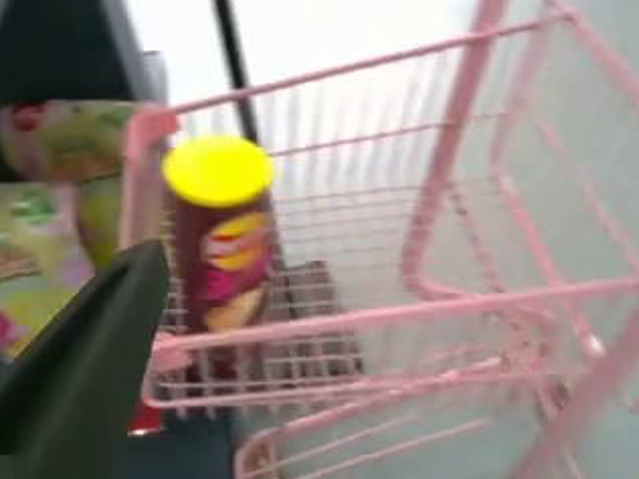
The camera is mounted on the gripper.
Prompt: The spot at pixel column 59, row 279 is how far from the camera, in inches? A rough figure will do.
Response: 26

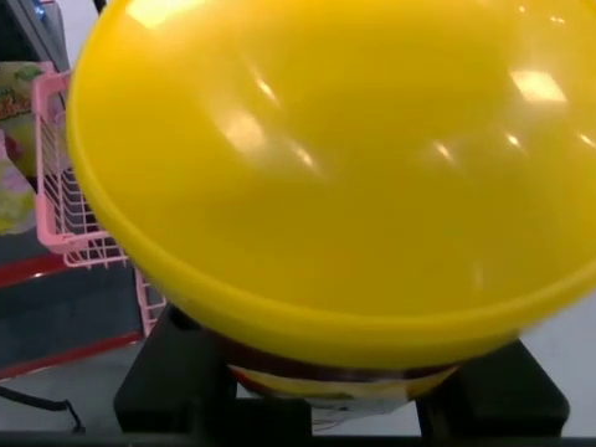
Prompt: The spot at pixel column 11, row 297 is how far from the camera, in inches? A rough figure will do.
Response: 40

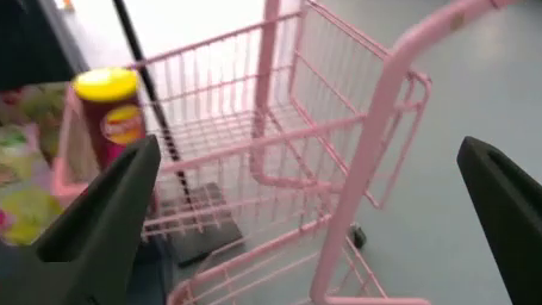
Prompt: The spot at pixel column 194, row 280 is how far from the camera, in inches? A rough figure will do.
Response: 41

